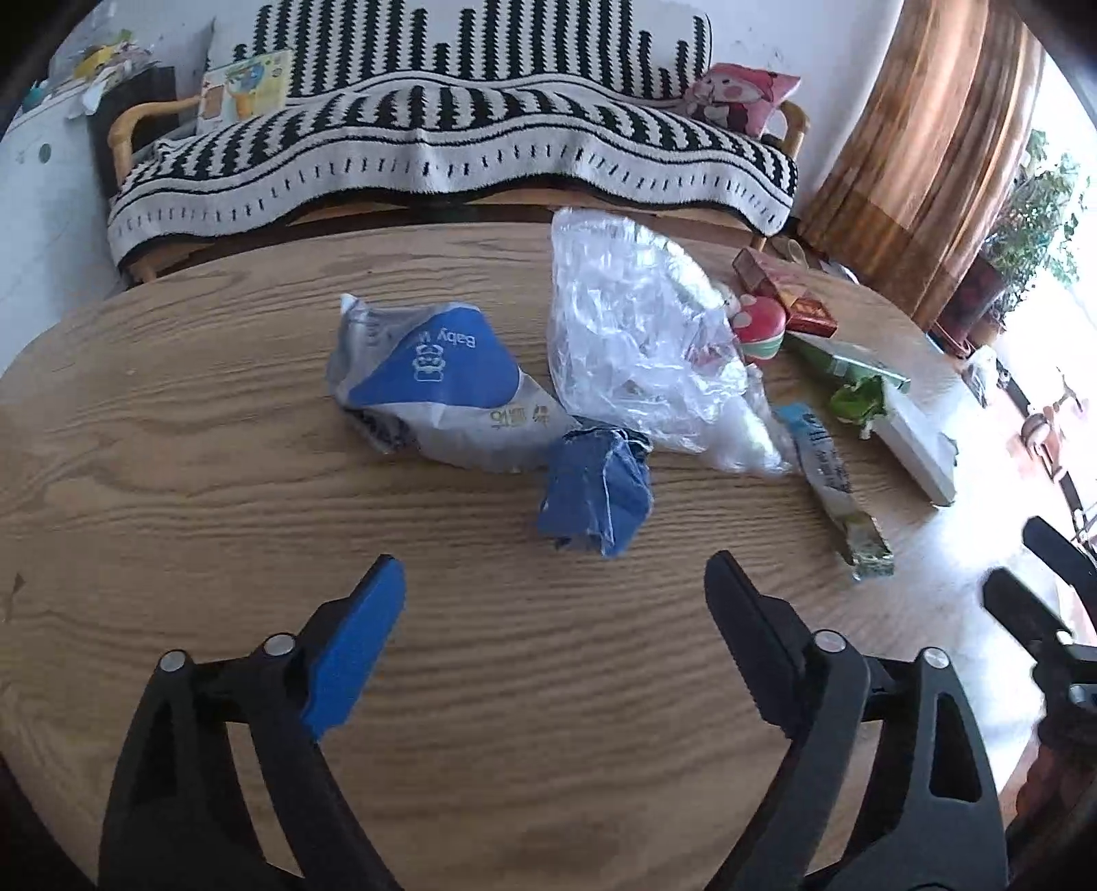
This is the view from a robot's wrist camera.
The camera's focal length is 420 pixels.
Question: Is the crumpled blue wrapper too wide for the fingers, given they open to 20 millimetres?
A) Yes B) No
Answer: A

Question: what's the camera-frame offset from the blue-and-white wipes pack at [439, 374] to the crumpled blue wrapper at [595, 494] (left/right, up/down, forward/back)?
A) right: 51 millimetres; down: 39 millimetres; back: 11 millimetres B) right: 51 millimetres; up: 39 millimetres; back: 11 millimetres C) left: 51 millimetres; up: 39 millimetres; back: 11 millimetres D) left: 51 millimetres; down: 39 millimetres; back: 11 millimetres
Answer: A

